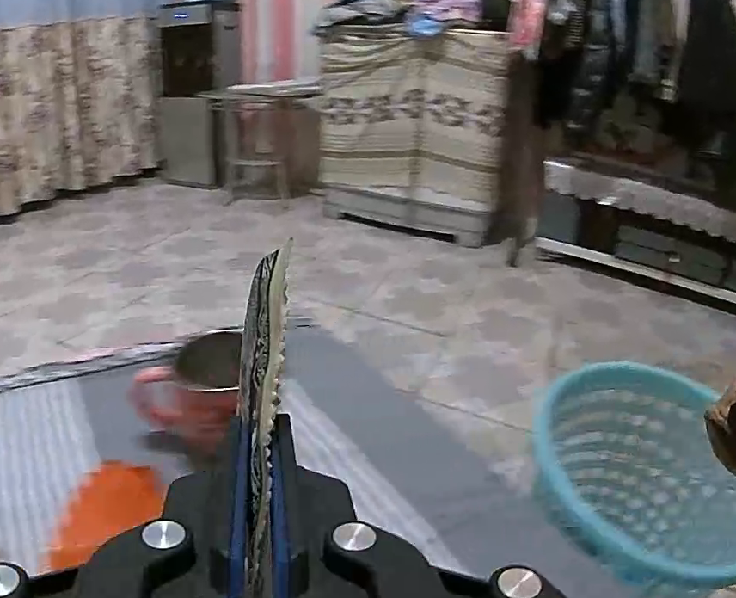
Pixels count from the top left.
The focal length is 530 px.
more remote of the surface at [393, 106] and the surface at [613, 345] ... surface at [393, 106]
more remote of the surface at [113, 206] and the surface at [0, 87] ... surface at [113, 206]
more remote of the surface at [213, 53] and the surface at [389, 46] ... surface at [213, 53]
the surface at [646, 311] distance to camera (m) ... 1.78
